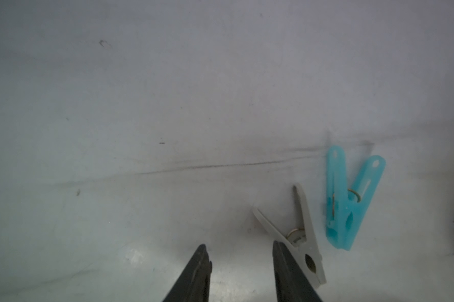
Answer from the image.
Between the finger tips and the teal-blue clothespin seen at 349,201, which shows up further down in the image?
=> the finger tips
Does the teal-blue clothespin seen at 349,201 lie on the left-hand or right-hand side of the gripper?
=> right
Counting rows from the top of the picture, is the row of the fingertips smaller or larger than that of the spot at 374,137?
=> larger
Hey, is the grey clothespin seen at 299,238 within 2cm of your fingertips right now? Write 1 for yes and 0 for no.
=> 0
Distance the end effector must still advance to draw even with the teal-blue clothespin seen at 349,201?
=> about 0.023m
